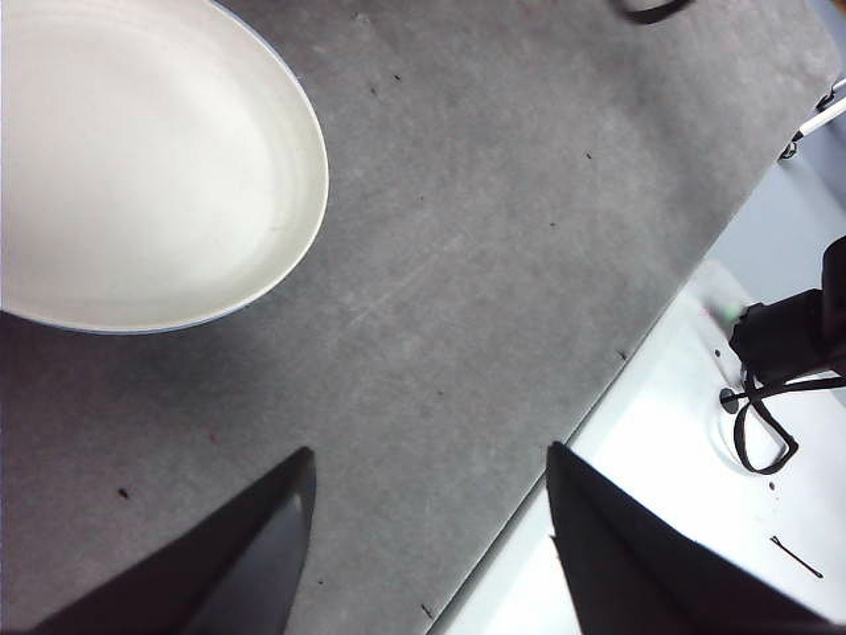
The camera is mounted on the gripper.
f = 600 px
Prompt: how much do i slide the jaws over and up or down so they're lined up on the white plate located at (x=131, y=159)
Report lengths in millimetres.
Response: left 153 and up 40

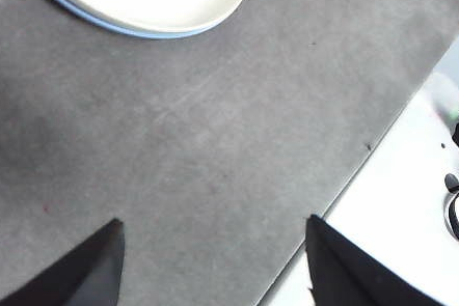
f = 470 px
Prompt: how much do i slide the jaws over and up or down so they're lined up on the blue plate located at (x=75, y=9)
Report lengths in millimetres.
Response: left 97 and up 27

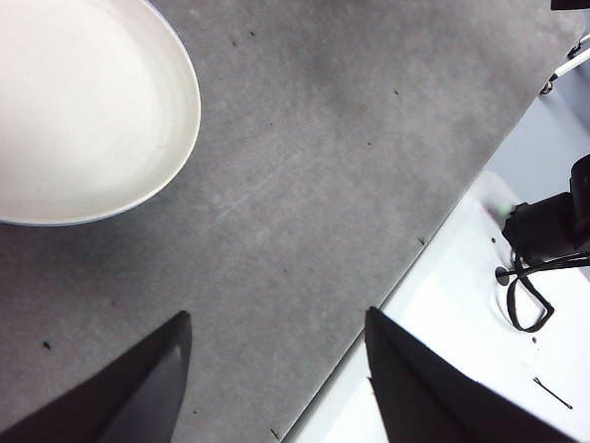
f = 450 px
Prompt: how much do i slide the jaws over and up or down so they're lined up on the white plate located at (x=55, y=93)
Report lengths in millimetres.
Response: left 151 and up 40

